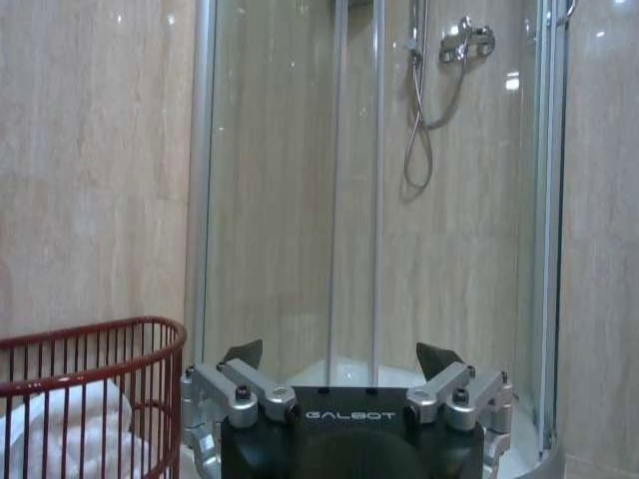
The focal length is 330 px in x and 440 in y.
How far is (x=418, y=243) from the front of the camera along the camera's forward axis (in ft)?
4.191

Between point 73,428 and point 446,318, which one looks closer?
point 73,428

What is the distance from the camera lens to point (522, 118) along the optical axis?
45.56 inches

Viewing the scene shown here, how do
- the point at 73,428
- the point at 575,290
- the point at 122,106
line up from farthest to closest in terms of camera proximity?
the point at 575,290 → the point at 122,106 → the point at 73,428

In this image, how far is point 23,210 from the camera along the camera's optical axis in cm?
49.3

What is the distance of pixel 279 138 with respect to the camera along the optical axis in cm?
69.3

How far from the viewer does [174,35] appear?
0.707 m

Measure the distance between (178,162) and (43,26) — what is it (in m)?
0.273

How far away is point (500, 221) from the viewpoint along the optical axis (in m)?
1.157

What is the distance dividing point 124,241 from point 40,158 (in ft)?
0.535

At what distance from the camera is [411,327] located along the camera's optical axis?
127.1 cm

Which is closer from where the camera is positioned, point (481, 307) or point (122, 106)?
point (122, 106)

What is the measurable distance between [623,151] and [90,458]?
1410mm

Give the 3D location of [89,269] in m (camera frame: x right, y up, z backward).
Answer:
(-0.410, -0.033, -0.572)

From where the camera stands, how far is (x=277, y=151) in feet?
2.279

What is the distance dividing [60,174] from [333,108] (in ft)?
1.548

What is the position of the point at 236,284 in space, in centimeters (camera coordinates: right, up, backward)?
(-19.5, -6.8, -73.7)

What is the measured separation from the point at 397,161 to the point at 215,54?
802mm

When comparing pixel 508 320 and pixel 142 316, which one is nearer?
pixel 142 316

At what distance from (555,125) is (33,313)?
108.3cm

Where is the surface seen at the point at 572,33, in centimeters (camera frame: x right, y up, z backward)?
(81.7, 51.8, -105.9)

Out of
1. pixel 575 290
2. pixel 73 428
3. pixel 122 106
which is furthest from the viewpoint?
pixel 575 290

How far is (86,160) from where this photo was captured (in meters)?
0.566
